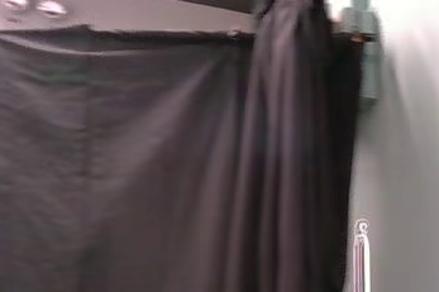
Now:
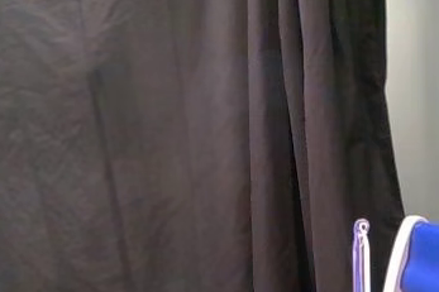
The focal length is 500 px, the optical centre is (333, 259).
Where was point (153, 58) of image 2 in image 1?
[143, 245]
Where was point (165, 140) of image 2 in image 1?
out of view
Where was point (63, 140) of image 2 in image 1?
out of view
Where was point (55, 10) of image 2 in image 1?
[62, 197]
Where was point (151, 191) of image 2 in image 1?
out of view
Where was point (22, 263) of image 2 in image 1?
out of view
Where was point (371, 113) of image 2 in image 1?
out of view
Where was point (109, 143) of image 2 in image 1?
out of view
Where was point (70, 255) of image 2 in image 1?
out of view
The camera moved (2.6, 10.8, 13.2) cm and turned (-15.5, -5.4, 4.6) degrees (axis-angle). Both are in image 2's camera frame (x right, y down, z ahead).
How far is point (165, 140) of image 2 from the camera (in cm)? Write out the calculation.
Same point in image 1: out of view, so can't triangulate
Depth ≈ 112.9 cm
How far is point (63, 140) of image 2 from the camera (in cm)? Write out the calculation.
Same point in image 1: out of view, so can't triangulate
Depth ≈ 113.0 cm
